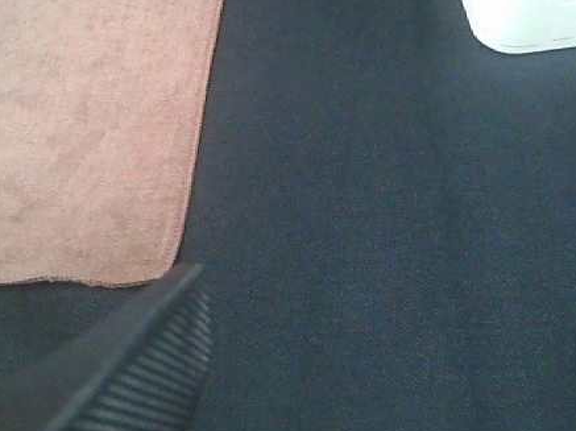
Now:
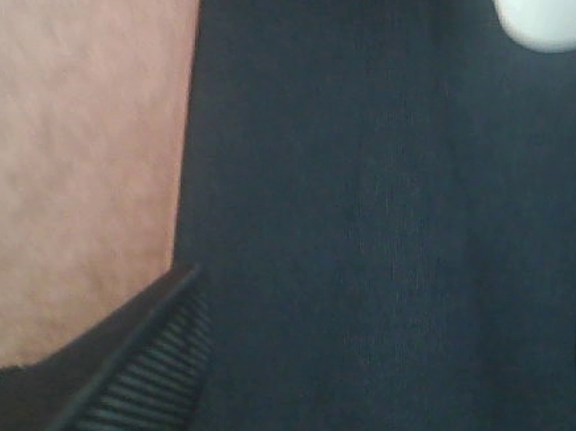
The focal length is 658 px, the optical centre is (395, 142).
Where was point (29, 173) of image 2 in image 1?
[65, 139]
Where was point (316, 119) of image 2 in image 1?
[319, 99]
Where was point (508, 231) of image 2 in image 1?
[478, 182]
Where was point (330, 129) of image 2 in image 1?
[330, 107]
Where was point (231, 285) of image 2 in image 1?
[241, 221]
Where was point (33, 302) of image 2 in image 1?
[61, 239]
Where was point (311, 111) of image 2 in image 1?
[315, 93]
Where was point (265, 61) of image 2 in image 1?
[277, 56]
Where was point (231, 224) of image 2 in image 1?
[243, 175]
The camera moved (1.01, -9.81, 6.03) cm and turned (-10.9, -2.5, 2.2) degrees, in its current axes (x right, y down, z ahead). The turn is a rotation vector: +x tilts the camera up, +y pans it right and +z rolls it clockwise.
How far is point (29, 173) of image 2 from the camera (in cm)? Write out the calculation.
Match in image 1: (65, 139)
Lens distortion: small
With the camera's turn undone = (65, 139) rotated by (10.9, 2.5, -2.2) degrees = (93, 26)
Disparity in y = 26 - 173 = -147 px
Pixels from centre = 26 - 142 = -116 px
Depth = (focal length · move down - pixels from centre · move ahead) / disparity = (658 · (-9.81) - (-116) · 6.03) / (-147) = (-6454.98 - (-699.48)) / (-147) = -5755.5 / (-147) = 39.2 cm
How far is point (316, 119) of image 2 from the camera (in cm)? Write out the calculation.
Match in image 1: (319, 99)
Lens distortion: small
With the camera's turn undone = (319, 99) rotated by (10.9, 2.5, -2.2) degrees = (342, -27)
Disparity in y = -27 - 119 = -146 px
Pixels from centre = -27 - 142 = -169 px
Depth = (focal length · move down - pixels from centre · move ahead) / disparity = (658 · (-9.81) - (-169) · 6.03) / (-146) = (-6454.98 - (-1019.07)) / (-146) = -5435.91 / (-146) = 37.2 cm
